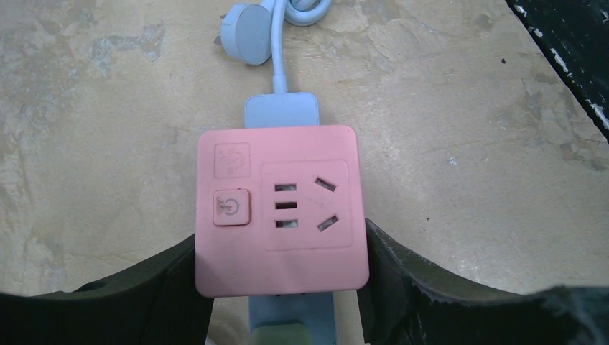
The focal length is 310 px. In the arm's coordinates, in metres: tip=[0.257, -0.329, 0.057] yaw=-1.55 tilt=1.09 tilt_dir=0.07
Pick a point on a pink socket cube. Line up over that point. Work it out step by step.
Pink socket cube: at (280, 208)
Going straight down, the gripper lands at: (292, 225)
Gap right in the image: about 0.001 m
Gap up in the image: about 0.003 m
Image right, in the arm's axes = (cos(yaw), sin(yaw)) = (cos(-1.55), sin(-1.55)) = (0.021, -1.000)
Image up, in the arm's axes = (-sin(yaw), cos(yaw)) = (1.000, 0.021)
Move = gap right * image right + gap up * image up = 0.001 * (0.021, -1.000) + 0.003 * (1.000, 0.021) = (0.003, -0.001) m
Target = tip + move = (0.257, -0.329) + (0.003, -0.001) = (0.260, -0.330) m
Distance to move = sqrt(0.003^2 + (-0.001)^2) = 0.003 m
Lined up already (within 0.02 m)? 0.003 < 0.02, so yes
